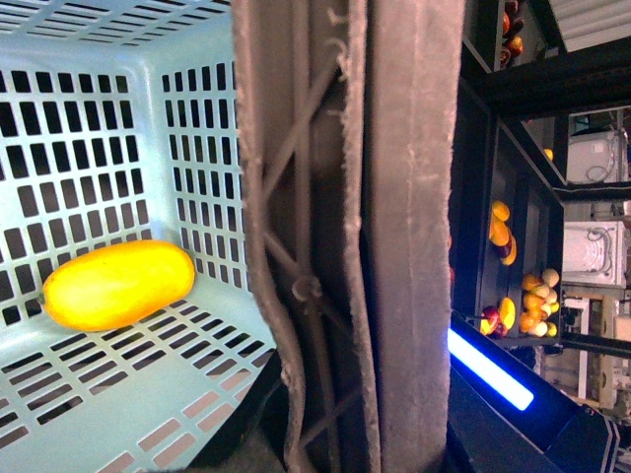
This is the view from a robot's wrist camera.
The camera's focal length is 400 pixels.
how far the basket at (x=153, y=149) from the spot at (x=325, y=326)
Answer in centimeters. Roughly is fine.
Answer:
roughly 30 centimeters
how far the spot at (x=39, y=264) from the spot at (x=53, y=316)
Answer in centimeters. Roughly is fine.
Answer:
roughly 4 centimeters
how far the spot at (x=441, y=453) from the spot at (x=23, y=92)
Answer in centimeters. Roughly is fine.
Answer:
roughly 31 centimeters
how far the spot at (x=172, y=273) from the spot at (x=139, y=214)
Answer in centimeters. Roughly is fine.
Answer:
roughly 6 centimeters
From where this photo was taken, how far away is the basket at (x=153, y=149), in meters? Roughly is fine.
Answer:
0.32 meters or so.
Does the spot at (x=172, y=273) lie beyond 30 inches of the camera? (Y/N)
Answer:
N
